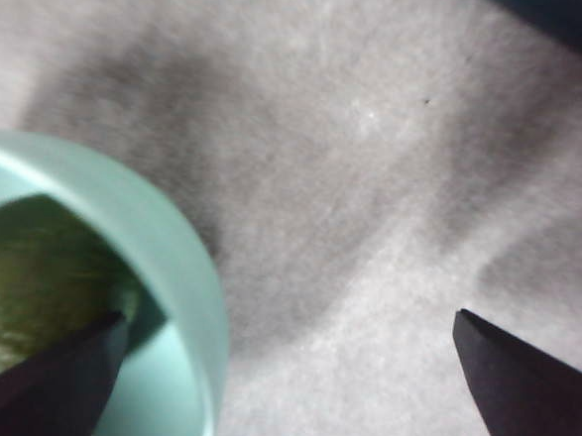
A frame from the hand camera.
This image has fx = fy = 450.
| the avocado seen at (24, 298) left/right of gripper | Left |
